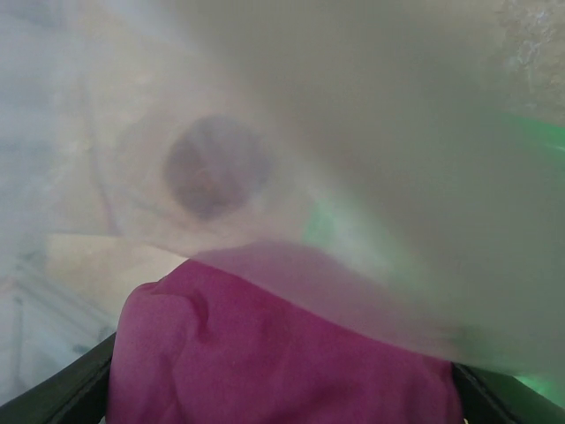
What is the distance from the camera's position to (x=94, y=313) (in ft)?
1.58

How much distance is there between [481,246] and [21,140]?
1.978 ft

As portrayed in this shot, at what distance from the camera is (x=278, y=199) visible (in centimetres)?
33.2

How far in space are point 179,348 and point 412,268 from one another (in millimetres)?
245

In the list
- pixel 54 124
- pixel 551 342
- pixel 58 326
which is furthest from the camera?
pixel 58 326

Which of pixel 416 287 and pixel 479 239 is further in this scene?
pixel 416 287

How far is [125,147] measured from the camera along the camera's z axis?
1.365 ft

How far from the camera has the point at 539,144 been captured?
0.776 ft

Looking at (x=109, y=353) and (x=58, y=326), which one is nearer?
(x=109, y=353)

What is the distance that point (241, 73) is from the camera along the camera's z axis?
0.33 m

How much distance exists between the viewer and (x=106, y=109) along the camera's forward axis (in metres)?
0.42

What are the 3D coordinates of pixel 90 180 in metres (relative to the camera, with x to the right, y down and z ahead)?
(-0.249, -0.038, 0.452)

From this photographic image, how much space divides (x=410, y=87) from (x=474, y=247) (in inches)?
5.18

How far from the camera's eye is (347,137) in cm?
29.5

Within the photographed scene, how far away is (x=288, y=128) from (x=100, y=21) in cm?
28.3

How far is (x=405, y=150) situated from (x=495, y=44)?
9.2cm

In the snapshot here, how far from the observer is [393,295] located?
28.2cm

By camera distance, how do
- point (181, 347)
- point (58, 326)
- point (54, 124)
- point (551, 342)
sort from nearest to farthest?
1. point (181, 347)
2. point (551, 342)
3. point (54, 124)
4. point (58, 326)

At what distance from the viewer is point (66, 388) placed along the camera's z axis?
6.3 centimetres

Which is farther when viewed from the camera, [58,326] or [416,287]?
[58,326]

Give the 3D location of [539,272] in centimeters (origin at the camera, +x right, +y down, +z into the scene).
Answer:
(18.2, 4.4, 24.2)

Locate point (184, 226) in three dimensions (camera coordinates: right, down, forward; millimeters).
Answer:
(-109, 19, 393)

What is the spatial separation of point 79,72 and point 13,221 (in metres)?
0.27
